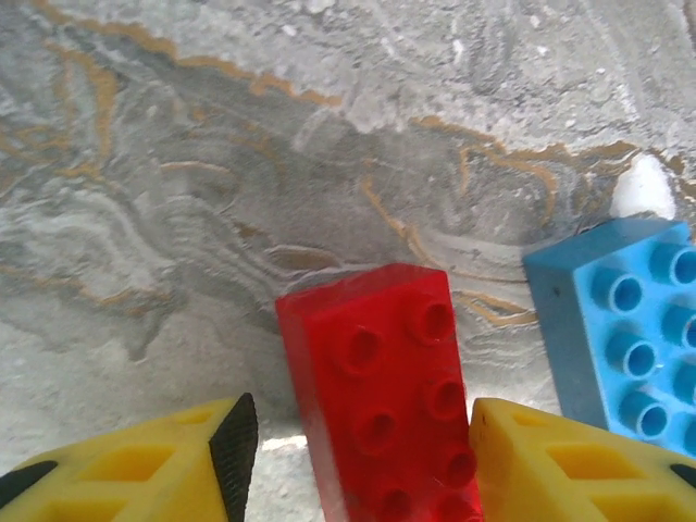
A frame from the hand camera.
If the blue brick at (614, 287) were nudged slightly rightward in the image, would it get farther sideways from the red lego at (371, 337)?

Yes.

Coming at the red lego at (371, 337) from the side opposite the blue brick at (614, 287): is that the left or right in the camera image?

Left.

